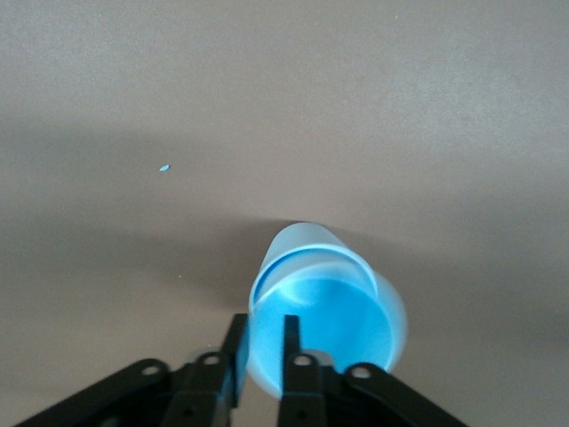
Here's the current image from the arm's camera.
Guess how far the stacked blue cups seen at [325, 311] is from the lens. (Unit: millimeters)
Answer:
about 226 millimeters
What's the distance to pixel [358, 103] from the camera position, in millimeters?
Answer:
about 247 millimeters
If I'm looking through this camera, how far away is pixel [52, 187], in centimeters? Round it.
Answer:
about 26 centimeters
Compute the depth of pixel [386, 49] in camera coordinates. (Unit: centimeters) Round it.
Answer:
about 24 centimeters
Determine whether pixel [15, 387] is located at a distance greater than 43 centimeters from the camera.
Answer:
nope
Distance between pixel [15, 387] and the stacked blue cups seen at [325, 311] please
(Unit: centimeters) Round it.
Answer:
about 29 centimeters
